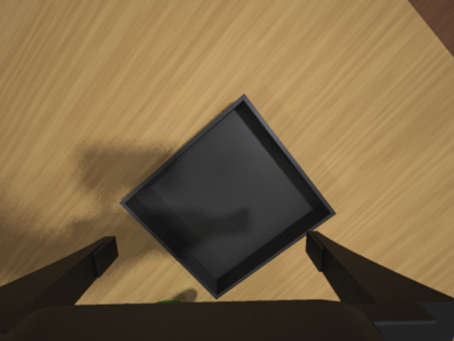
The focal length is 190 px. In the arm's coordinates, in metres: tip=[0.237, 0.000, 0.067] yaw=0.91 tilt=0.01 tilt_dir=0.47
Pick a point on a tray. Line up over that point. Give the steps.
Tray: pixel (228, 200)
Where the gripper would land: (216, 201)
Offset right in the image ≈ 0.010 m
Offset up in the image ≈ 0.000 m
Image right, in the arm's axes = (cos(yaw), sin(yaw)) = (cos(0.91), sin(0.91)) = (0.614, 0.790)
Image up, in the arm's axes = (-sin(yaw), cos(yaw)) = (-0.790, 0.614)
Move = offset right × image right + offset up × image up = 0.010 × (0.614, 0.790) + 0.000 × (-0.790, 0.614) = (0.006, 0.008) m
Goal = tip + move = (0.237, 0.000) + (0.006, 0.008) = (0.243, 0.008) m
Distance to move = √(0.006² + 0.008²) = 0.010 m
Lined up before moving (within 0.02 m)? 0.010 < 0.02, so yes
